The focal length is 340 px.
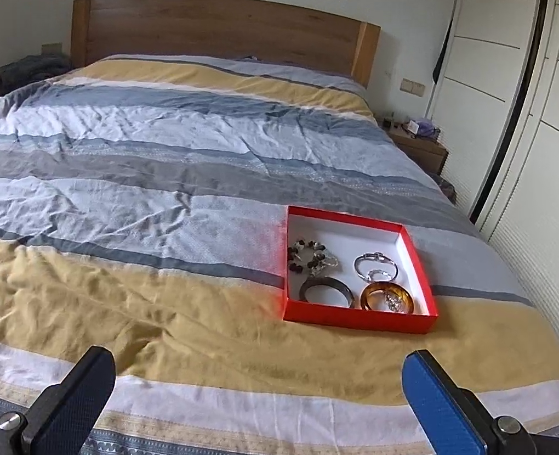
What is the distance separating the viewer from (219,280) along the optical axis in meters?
0.42

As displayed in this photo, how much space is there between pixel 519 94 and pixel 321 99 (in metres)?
0.98

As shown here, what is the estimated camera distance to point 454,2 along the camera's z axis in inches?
64.32

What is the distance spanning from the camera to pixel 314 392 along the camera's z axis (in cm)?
31.2

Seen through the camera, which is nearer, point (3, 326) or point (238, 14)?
point (3, 326)

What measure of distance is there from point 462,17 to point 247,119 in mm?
1686

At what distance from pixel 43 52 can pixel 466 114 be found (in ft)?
8.71

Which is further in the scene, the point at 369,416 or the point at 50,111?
the point at 50,111

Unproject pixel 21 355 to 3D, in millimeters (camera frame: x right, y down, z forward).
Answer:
(-270, 129, 260)

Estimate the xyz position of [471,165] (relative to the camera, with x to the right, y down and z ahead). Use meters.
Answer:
(1.027, -0.346, 1.590)

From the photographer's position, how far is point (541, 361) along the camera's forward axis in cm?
38.6

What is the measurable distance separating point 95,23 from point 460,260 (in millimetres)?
2187

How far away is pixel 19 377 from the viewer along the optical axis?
0.766 feet

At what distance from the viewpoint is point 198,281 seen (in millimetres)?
416

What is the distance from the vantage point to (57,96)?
1113 millimetres

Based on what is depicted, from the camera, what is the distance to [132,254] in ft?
1.44

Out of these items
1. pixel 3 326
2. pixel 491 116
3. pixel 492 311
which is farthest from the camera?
pixel 491 116

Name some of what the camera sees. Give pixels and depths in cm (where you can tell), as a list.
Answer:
- nightstand (419, 145): 179.4 cm
- dark beaded bracelet (309, 258)
- bed (142, 186): 58.5 cm
- wooden headboard (224, 27): 168.0 cm
- red box (356, 316): 39.1 cm
- dark ring bangle (326, 291)
